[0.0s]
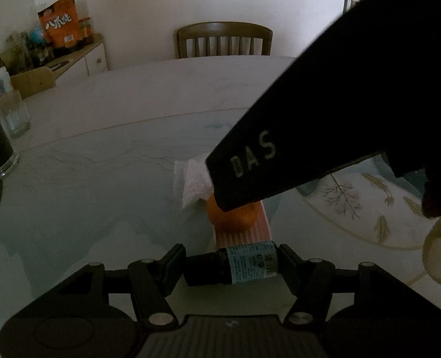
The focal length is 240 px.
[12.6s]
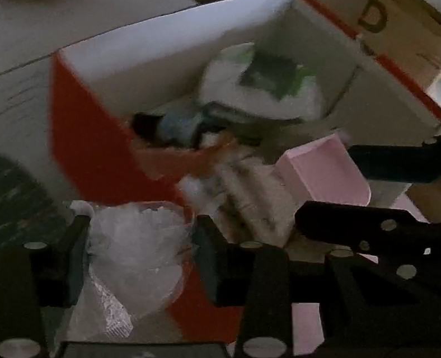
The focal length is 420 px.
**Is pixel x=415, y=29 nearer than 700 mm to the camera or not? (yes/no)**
No.

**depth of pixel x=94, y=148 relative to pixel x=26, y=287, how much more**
187 mm.

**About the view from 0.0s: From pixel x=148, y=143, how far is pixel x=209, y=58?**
376 mm.

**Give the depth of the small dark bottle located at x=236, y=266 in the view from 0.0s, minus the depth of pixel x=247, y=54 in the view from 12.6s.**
-236 mm.

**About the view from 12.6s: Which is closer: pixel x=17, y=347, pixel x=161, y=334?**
Pixel x=17, y=347.

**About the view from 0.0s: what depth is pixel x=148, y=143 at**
274 mm.

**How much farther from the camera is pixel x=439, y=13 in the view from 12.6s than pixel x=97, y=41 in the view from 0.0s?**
656 mm.

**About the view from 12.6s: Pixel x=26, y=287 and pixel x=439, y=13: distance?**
1899 mm.

